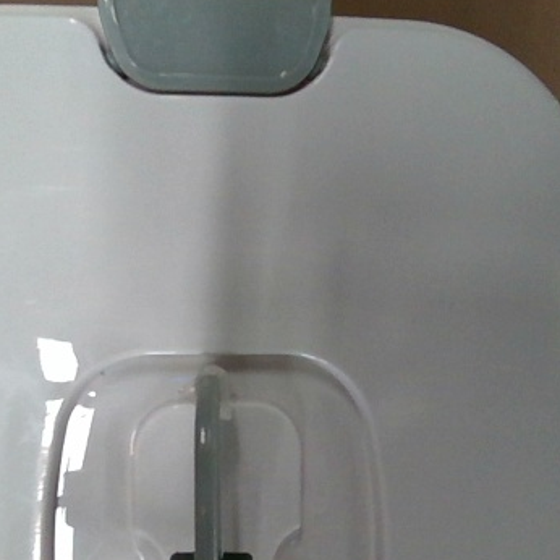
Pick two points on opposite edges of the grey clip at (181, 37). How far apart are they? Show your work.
Real size ≈ 6.4 cm
Endpoints: (105, 35), (322, 43)
Apparent size = √((322 - 105)² + (43 - 35)²) = 217 px
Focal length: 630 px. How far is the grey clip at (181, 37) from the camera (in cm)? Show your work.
Depth = focal length · real size / apparent size = 630 · 6.4 / 217 = 18.6 cm
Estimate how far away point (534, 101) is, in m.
0.195
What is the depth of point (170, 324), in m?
0.197
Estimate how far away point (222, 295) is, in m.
0.196
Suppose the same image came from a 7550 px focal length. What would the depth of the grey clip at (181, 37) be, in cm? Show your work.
Depth = focal length · real size / apparent size = 7550 · 6.4 / 217 = 222.7 cm
